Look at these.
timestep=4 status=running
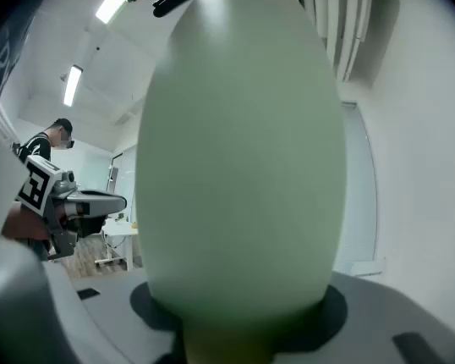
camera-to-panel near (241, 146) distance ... 0.049 m
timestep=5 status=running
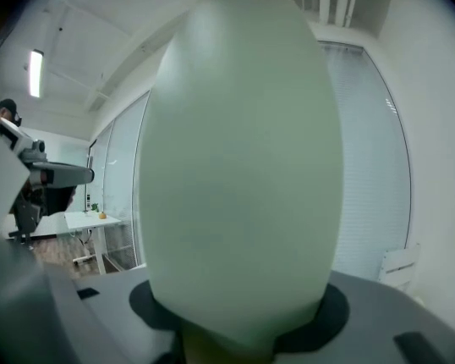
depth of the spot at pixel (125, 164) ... 1.308 m
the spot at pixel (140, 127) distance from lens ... 1.244 m
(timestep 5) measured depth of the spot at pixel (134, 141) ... 1.265 m
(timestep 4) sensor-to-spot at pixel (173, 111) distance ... 0.051 m
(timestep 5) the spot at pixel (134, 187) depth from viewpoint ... 1.171 m
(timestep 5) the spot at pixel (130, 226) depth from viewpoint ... 1.179 m
